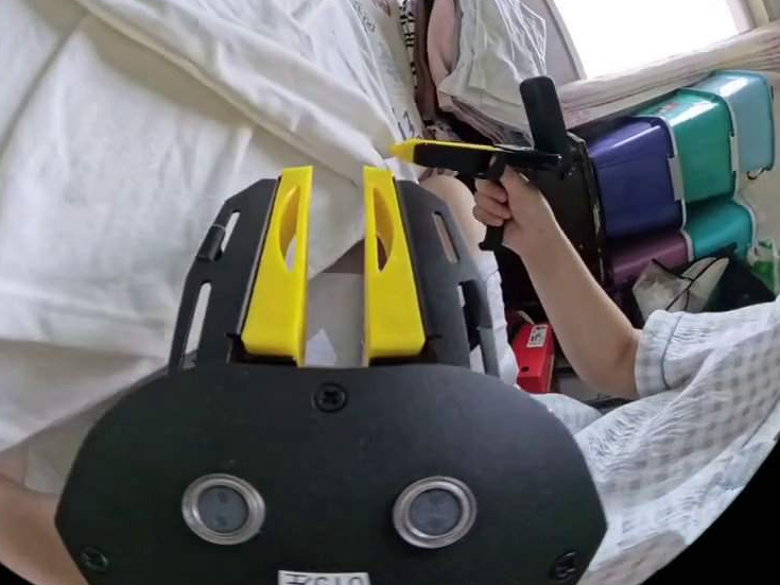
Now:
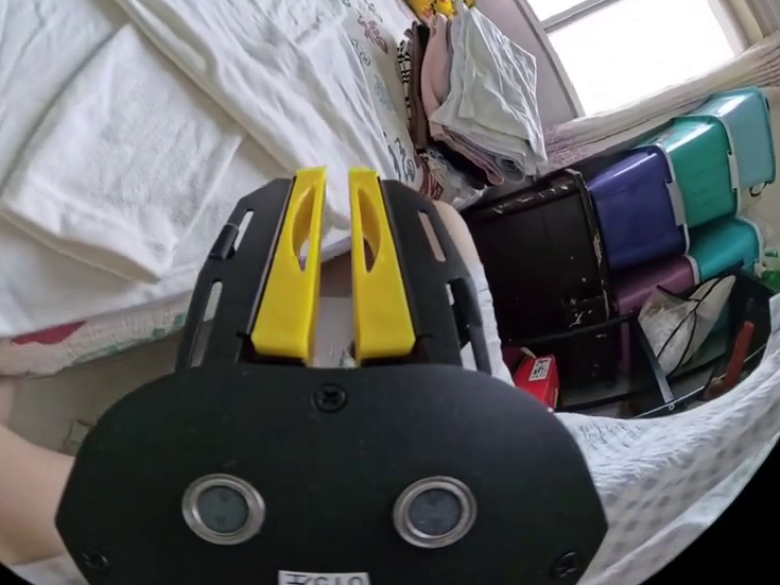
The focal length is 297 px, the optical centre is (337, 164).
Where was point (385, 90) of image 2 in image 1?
[391, 58]
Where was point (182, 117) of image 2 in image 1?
[164, 143]
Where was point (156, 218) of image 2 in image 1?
[151, 286]
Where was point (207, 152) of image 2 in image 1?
[200, 186]
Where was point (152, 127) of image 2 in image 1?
[127, 170]
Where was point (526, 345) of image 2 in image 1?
[524, 309]
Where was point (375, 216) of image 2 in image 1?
moved
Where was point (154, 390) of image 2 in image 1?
on the gripper
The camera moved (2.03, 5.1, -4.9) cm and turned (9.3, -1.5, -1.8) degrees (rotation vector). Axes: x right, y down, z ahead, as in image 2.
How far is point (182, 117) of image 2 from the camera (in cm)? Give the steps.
Match in image 1: (164, 143)
Lens distortion: too large to triangulate
Depth ≈ 22.1 cm
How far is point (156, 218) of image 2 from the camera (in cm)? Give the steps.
Match in image 1: (151, 286)
Lens distortion: too large to triangulate
Depth ≈ 17.8 cm
